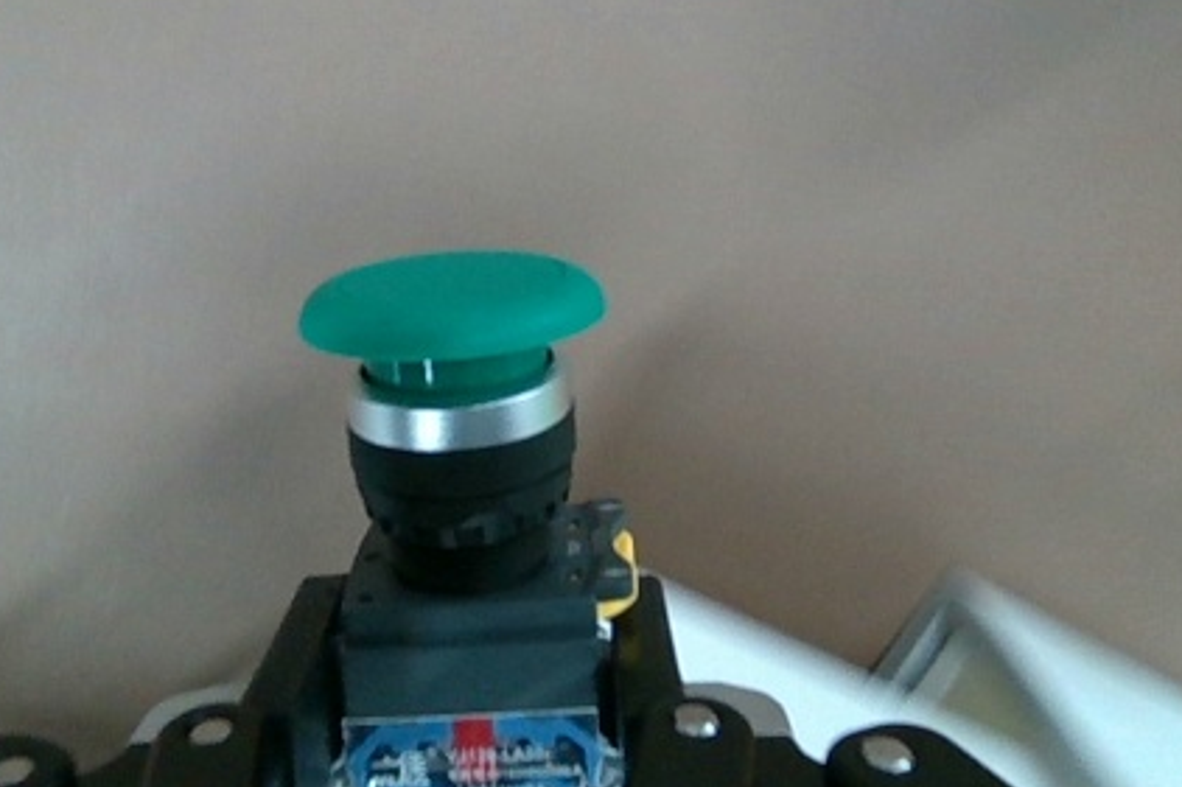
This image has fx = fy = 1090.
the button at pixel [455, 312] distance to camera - 13.4 centimeters.
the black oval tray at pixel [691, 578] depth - Not in view.
